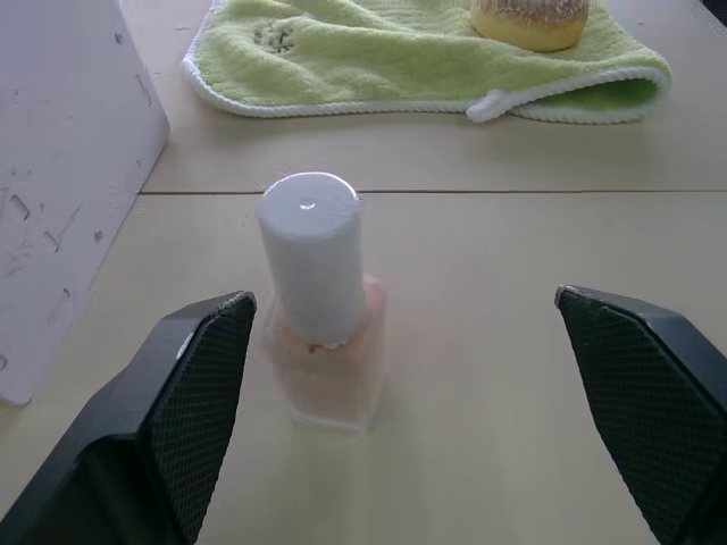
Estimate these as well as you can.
**Depth estimate for point (109, 282), please. Round it.**
22 centimeters.

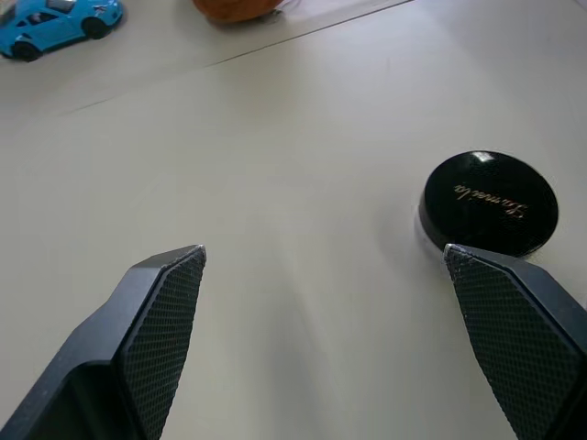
**Depth estimate for point (151, 416), please. Round it.**
7 centimeters.

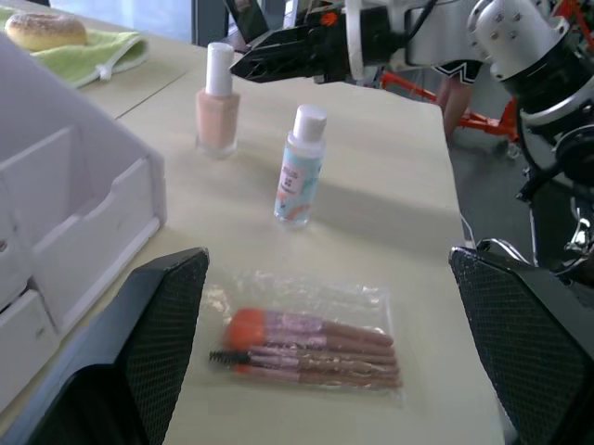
**Depth estimate for point (316, 336), please. Round it.**
24 centimeters.

